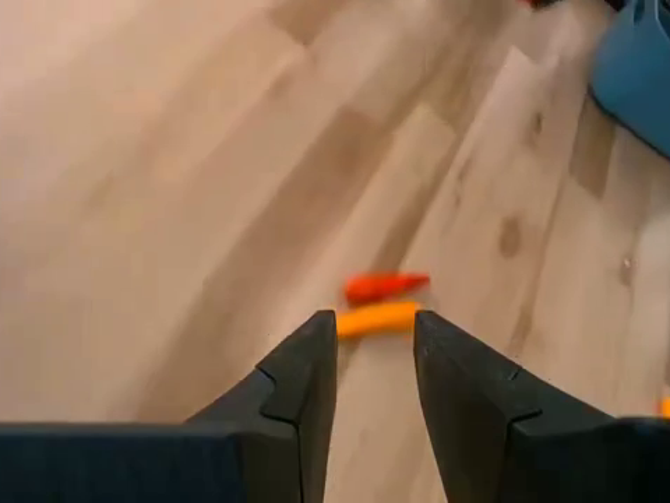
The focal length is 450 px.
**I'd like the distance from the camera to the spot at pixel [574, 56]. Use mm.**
Approx. 456 millimeters

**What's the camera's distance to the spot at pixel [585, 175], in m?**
Approx. 0.39 meters

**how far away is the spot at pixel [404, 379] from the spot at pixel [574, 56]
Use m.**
Approx. 0.40 meters

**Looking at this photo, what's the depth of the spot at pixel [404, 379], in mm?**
Approx. 253 millimeters

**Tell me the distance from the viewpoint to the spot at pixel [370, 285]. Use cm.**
Approx. 26 centimeters

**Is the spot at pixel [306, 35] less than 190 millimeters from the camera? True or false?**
False

